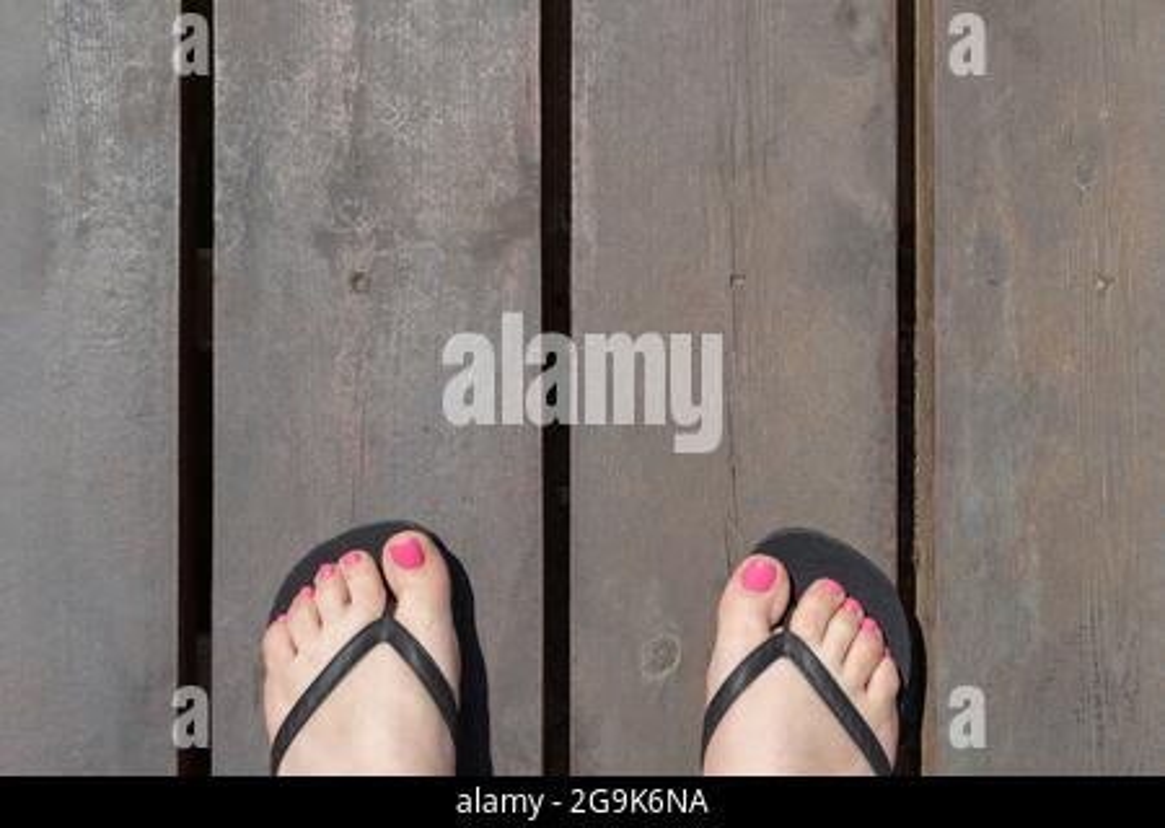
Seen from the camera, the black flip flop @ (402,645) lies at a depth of 84.3 cm.
